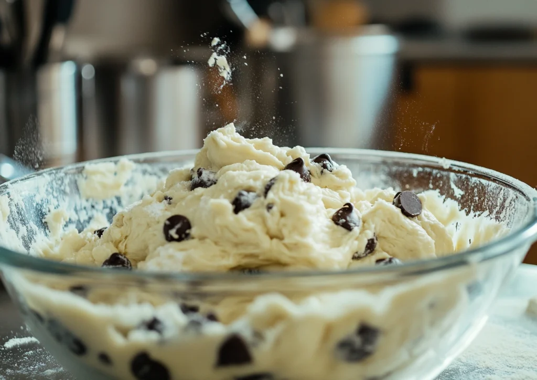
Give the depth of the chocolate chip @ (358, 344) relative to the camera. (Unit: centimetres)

32.4 centimetres

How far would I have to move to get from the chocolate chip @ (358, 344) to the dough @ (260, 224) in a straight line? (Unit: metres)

0.070 metres

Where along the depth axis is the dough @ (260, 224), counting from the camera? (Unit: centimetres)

37.2 centimetres

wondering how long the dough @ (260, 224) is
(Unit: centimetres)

18.1 centimetres

